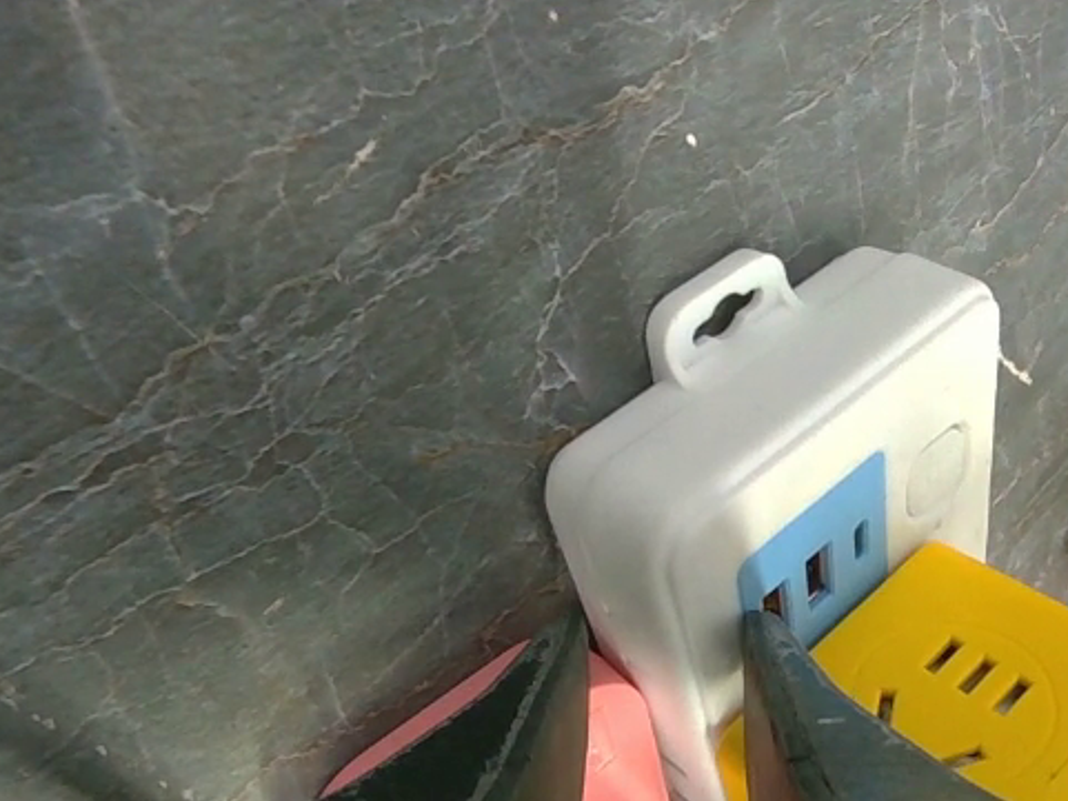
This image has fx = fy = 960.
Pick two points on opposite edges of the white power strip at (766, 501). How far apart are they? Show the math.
True span ~ 8.2 cm
Edge pixels: (635, 682), (939, 266)
Span in pixels = sqrt((939 - 635)**2 + (682 - 266)**2) = 515 px
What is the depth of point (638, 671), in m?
0.155
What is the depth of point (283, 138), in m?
0.101
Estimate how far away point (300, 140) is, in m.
0.102
